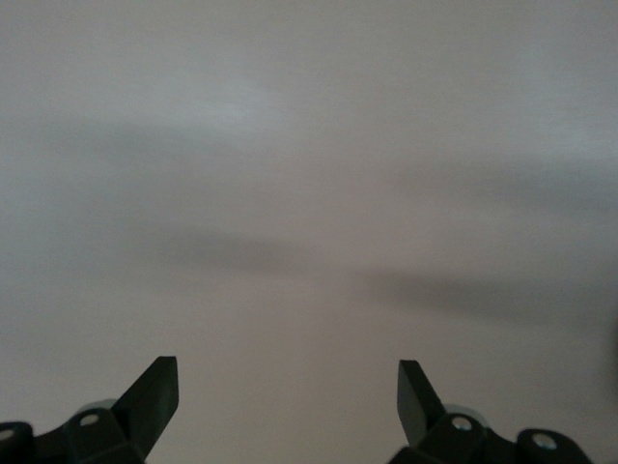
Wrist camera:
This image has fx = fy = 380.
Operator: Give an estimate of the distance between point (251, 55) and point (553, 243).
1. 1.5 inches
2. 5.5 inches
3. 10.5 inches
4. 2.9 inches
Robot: 3
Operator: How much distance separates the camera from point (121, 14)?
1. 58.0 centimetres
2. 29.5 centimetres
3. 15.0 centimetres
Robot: 2
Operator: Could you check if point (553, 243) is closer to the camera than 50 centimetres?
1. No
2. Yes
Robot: 2
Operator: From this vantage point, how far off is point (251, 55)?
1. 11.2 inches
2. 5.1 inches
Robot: 1
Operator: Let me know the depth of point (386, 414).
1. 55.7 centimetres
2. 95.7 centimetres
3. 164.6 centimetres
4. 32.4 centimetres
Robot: 4
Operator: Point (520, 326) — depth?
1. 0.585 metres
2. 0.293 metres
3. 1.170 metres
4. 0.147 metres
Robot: 2
